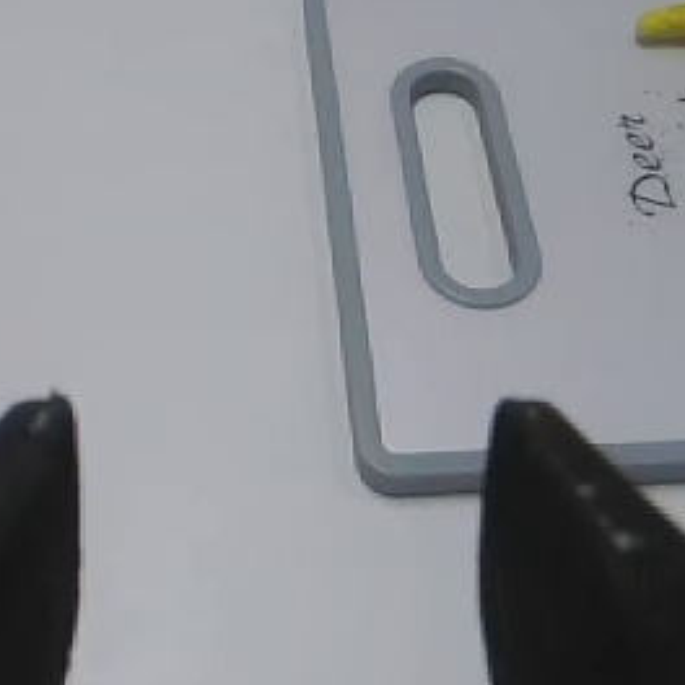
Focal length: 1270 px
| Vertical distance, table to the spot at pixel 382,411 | 0.000 meters |
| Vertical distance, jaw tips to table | 0.237 meters |
